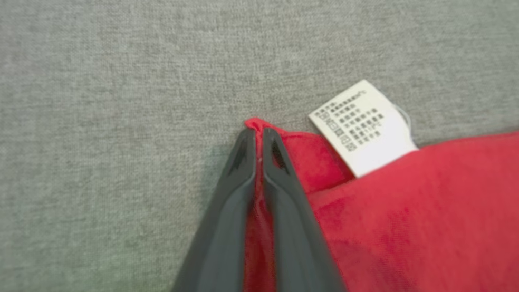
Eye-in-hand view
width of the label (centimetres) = 2.6
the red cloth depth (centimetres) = 8.5
